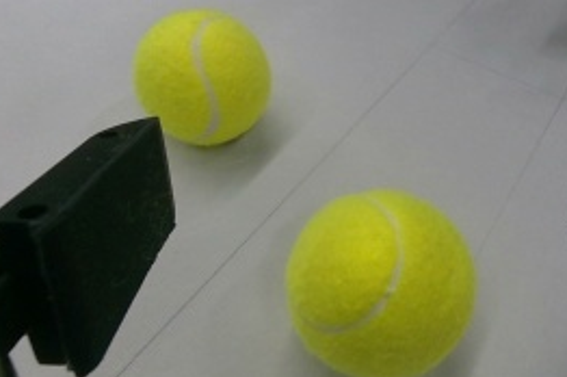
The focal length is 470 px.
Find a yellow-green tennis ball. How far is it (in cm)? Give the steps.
Position in the image: (202, 70)
Endpoints: (135, 78), (269, 78)
Apparent size = 269 − 135 = 134 px
Actual size ≈ 6.1 cm
Distance from the camera = focal length × actual size / apparent size = 470 × 6.1 / 134 = 21.4 cm
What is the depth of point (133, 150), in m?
0.082
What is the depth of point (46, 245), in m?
0.062
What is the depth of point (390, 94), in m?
0.287
